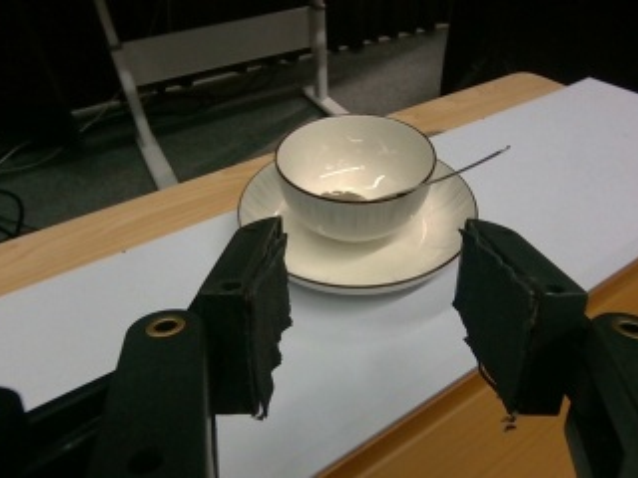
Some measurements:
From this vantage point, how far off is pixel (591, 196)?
14.8 in.

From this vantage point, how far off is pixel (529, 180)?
15.6 in.

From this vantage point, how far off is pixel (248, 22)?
63.8 in.

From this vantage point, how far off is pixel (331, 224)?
11.3 in.

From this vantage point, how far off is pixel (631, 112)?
19.0 in.

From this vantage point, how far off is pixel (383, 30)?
96.6 in.

